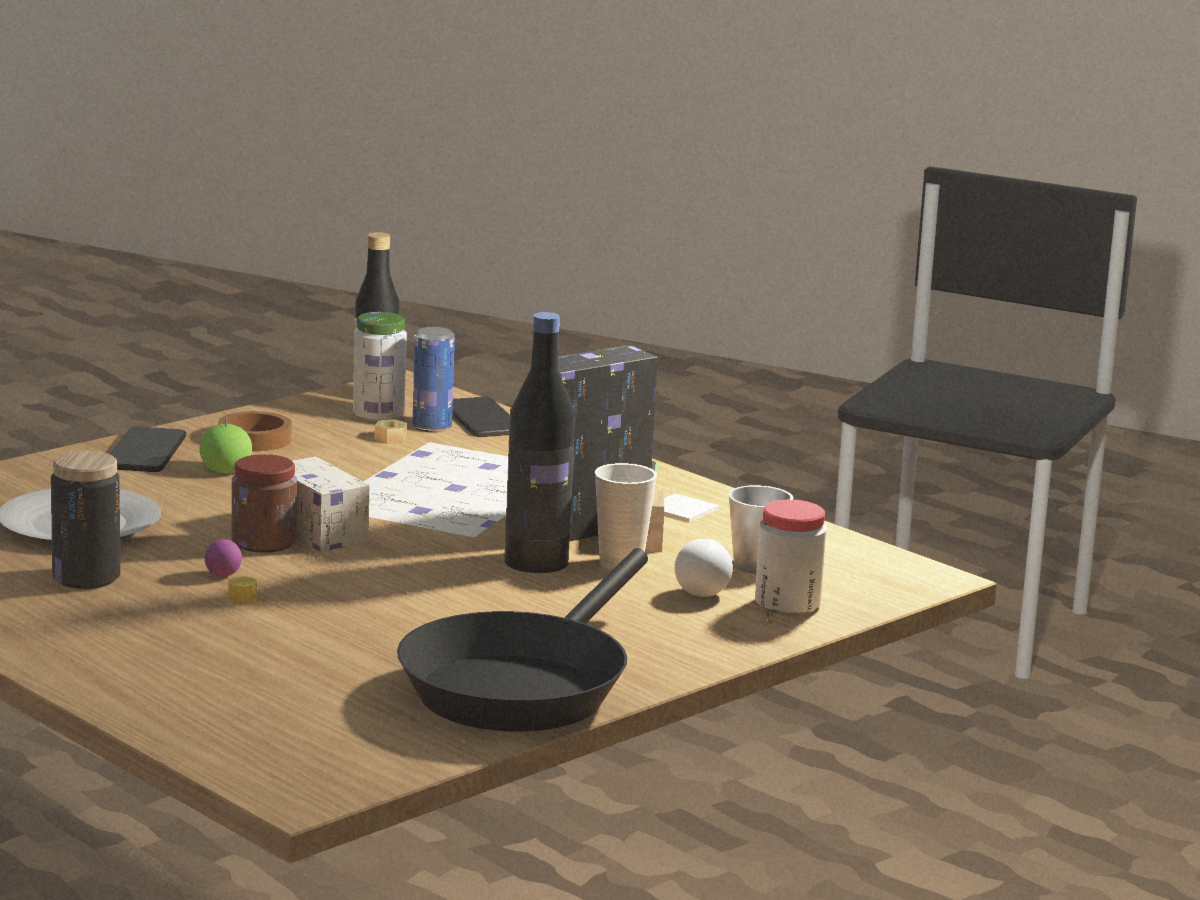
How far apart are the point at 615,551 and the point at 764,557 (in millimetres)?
199

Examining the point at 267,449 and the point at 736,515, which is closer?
the point at 736,515

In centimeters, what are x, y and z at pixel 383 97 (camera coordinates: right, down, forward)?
(-57.3, -93.4, 739.9)

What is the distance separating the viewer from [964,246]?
5.470 meters

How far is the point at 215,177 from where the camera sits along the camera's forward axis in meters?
7.698

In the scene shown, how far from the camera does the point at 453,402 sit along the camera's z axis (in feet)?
12.604

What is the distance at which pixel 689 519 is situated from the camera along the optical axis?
3445 millimetres

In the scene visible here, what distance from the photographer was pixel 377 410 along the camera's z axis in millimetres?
3757

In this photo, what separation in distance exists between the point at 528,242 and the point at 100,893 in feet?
10.997

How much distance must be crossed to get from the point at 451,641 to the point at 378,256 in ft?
3.108

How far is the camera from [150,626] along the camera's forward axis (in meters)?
3.049

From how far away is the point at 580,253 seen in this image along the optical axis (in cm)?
726.9

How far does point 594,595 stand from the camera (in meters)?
3.047

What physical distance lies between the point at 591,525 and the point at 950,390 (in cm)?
213.6

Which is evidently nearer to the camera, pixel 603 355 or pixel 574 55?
pixel 603 355

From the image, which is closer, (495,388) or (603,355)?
(603,355)

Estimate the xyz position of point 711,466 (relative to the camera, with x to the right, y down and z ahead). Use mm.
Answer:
(253, 37, 6330)
